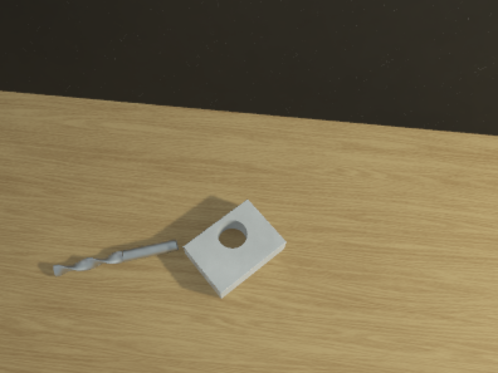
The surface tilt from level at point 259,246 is 0 degrees.
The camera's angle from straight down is 27 degrees.
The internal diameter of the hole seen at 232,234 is 0.03 m.
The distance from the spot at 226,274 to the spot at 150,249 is 0.08 m.
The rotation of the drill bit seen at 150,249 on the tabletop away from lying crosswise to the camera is 14 degrees.
